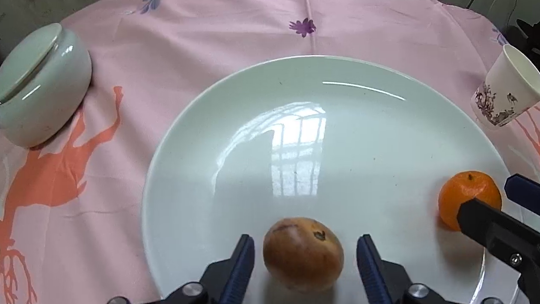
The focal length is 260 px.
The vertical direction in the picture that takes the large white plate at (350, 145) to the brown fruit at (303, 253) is down.
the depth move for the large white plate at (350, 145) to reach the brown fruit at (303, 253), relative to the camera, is closer
